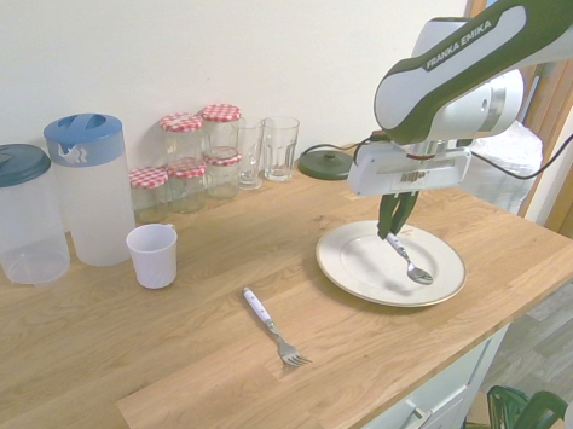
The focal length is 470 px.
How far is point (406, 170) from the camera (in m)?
0.728
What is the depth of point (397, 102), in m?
0.548
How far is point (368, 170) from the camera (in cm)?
70.9
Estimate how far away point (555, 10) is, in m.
0.387
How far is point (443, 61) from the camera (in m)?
0.489
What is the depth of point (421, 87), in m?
0.519
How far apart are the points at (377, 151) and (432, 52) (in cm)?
20.1
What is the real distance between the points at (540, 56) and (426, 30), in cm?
23.2
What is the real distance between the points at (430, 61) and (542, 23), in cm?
11.8
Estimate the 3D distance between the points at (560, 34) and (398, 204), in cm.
39.3
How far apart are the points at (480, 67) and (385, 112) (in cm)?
12.7
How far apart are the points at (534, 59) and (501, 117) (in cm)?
14.6
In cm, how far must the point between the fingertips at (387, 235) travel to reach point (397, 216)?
4.0
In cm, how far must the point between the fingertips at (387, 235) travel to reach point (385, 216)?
4.7
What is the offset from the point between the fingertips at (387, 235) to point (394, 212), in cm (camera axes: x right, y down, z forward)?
-0.3, -3.5, -4.4
